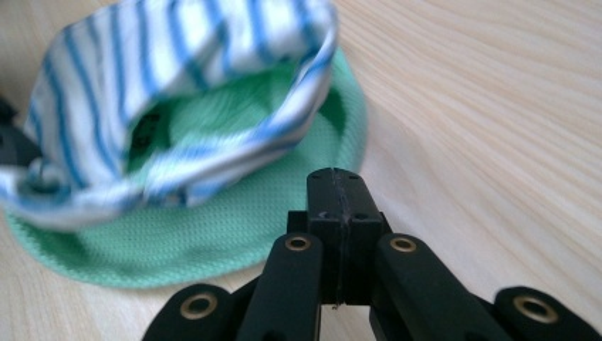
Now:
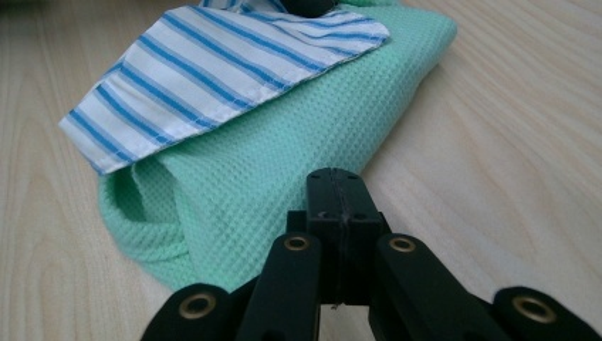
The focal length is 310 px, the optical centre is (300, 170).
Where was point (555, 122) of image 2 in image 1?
[426, 96]
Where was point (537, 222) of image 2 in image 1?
[418, 175]
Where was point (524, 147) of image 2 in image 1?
[404, 118]
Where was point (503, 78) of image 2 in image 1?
[385, 66]
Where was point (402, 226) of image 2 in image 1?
hidden
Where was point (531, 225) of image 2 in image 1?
[414, 178]
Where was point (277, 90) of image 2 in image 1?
moved
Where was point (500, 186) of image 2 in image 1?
[388, 152]
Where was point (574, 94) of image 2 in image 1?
[438, 72]
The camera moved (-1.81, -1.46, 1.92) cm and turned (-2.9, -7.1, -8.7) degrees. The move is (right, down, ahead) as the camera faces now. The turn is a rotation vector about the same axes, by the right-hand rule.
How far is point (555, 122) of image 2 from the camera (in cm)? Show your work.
In image 1: (426, 96)
Lens distortion: small
Corrected for the turn = (426, 96) rotated by (2.9, 7.1, 8.7) degrees = (487, 99)
Shift in x = 487 − 555 = -68 px
Pixels from centre = 487 − 300 = 187 px
Depth = (focal length × move right − pixels from centre × move ahead) ÷ shift = (310 × (-1.81) − 187 × 1.92) ÷ (-68) = (-561.1 − 359.04) ÷ (-68) = -920.14 ÷ (-68) = 13.5 cm
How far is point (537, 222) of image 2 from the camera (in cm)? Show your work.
In image 1: (418, 175)
Lens distortion: small
Corrected for the turn = (418, 175) rotated by (2.9, 7.1, 8.7) degrees = (463, 181)
Shift in x = 463 − 537 = -74 px
Pixels from centre = 463 − 300 = 163 px
Depth = (focal length × move right − pixels from centre × move ahead) ÷ shift = (310 × (-1.81) − 163 × 1.92) ÷ (-74) = (-561.1 − 312.96) ÷ (-74) = -874.06 ÷ (-74) = 11.8 cm
